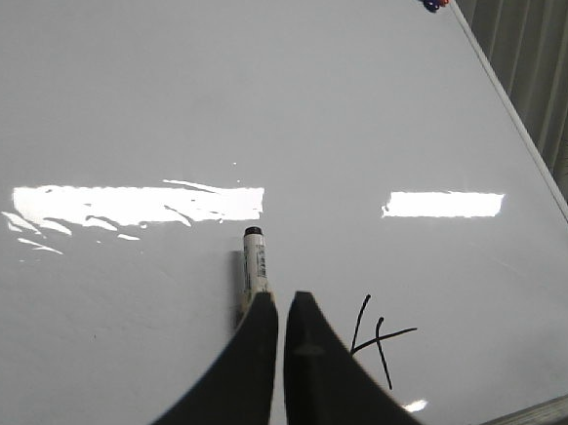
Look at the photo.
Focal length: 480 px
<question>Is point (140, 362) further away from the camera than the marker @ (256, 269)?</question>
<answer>No.</answer>
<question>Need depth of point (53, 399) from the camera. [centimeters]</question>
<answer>Depth: 25.4 cm.</answer>
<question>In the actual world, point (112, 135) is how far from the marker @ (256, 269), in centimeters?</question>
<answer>I'd say 13.7 cm.</answer>
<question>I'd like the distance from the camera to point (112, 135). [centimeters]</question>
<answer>It's 33.7 cm away.</answer>
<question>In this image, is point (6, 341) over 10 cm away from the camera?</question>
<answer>Yes.</answer>
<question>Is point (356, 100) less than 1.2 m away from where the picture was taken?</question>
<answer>Yes.</answer>
